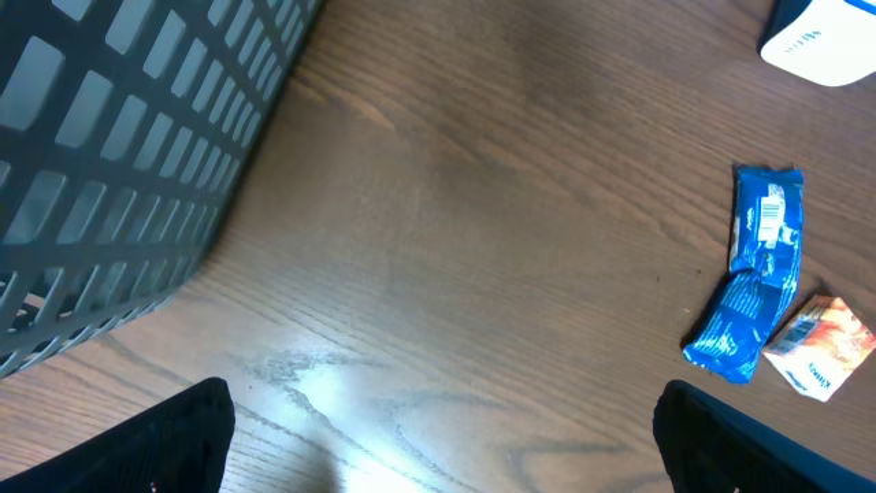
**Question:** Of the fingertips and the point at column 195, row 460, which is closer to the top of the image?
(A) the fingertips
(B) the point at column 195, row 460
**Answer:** (A)

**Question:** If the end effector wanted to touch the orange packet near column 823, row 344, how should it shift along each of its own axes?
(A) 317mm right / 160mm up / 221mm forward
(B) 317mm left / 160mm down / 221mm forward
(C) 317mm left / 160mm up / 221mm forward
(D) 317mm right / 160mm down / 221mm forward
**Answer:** (D)

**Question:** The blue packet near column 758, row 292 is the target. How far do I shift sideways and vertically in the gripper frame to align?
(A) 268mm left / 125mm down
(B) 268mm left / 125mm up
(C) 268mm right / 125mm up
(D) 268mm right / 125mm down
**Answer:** (D)

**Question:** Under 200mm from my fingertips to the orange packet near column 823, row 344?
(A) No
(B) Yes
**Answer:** (A)

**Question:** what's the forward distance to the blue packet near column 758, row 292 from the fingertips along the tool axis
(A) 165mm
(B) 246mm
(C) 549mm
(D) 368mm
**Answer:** (B)

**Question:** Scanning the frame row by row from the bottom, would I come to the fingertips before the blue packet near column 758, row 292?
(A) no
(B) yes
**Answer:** (B)

